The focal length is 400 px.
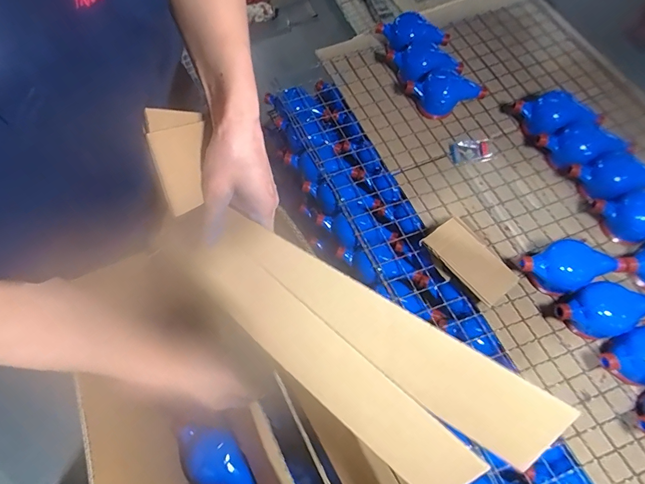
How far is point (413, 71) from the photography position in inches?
34.37

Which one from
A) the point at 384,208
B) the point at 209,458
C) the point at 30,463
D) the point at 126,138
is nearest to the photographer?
the point at 126,138

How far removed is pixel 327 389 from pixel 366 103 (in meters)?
0.698

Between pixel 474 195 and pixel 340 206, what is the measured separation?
264mm

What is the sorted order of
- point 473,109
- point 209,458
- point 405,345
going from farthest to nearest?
point 473,109 → point 209,458 → point 405,345

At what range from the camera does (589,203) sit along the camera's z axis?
775mm

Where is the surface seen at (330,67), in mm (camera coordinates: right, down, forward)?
(15, -403, 930)

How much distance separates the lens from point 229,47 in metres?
0.348

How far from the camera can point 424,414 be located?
0.345 meters

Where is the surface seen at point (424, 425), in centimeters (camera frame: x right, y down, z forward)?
(8.6, 15.6, 34.8)

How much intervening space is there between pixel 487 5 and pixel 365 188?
2.065 feet

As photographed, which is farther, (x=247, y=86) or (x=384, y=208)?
(x=384, y=208)

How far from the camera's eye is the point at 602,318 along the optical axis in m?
0.635

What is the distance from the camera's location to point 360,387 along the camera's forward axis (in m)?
0.367

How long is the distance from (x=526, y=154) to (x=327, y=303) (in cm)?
67.4

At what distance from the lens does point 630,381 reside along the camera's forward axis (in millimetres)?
642

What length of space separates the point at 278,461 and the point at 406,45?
84.4cm

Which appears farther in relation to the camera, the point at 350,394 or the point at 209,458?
the point at 209,458

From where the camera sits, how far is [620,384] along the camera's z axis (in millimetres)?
649

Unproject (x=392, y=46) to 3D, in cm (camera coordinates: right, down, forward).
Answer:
(15.7, -44.5, 92.7)

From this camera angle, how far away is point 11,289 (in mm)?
321

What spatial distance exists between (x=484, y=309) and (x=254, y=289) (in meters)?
0.470

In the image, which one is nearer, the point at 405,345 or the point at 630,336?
the point at 405,345
